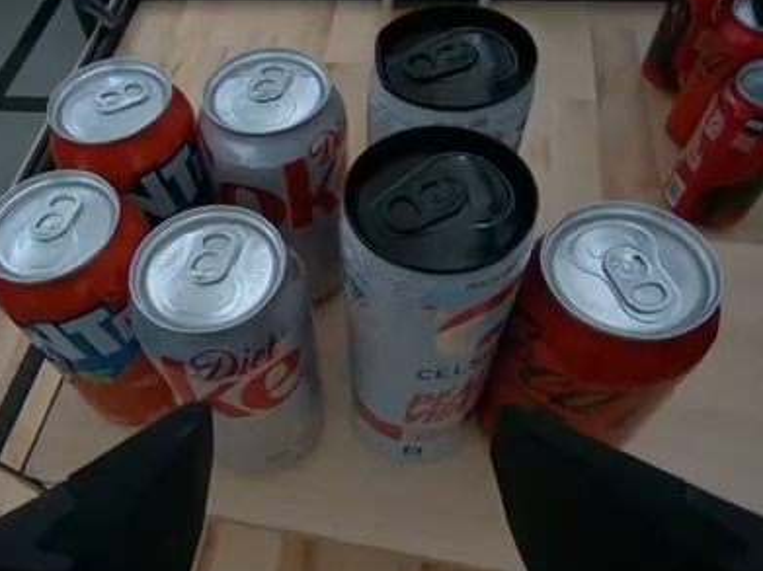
Which one's nearer, the black-topped can at (455, 53) or the red can at (758, 123)? Format: JSON
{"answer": "black-topped can"}
Please check if the silver can at (221, 297)'s width goes beyond 11cm. Format: JSON
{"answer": false}
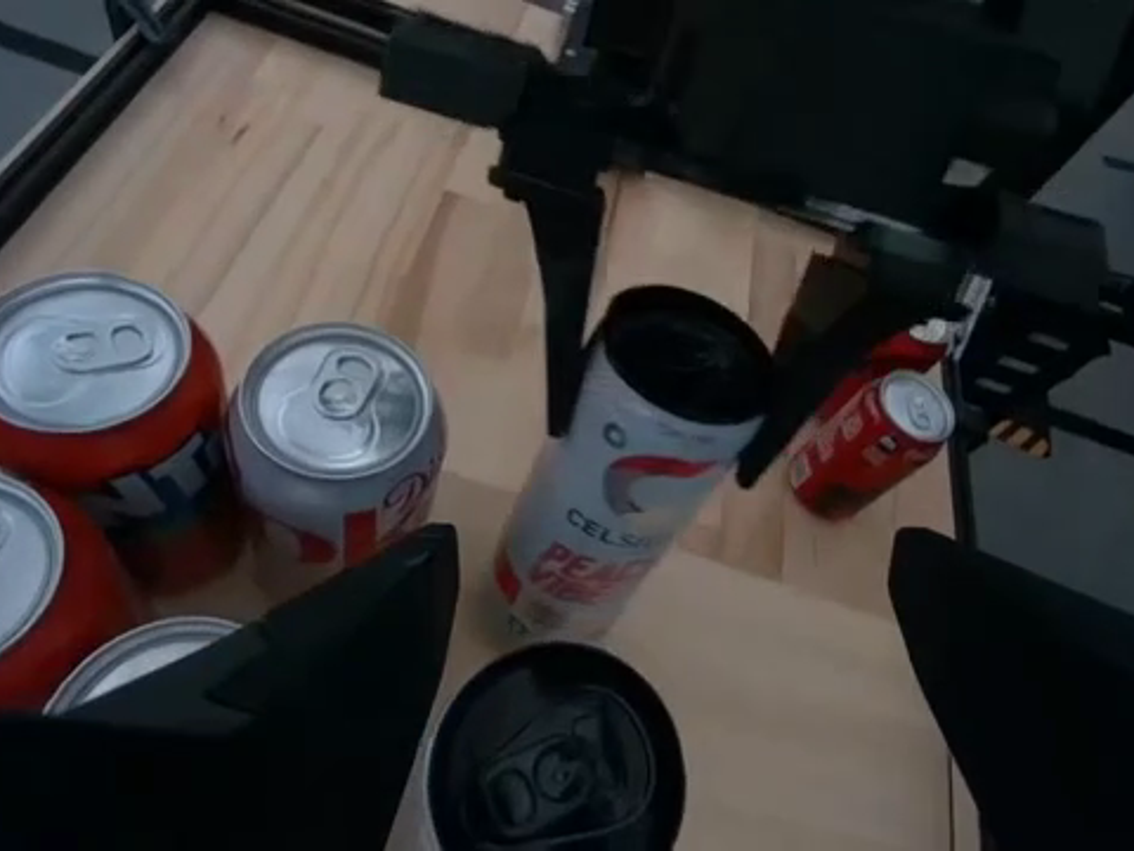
Which one's nearer, the silver can at (336, 414) or the red can at (887, 429)? Format: JSON
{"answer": "silver can"}
Please check if the red can at (887, 429)'s width goes beyond 9cm. Format: JSON
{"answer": false}
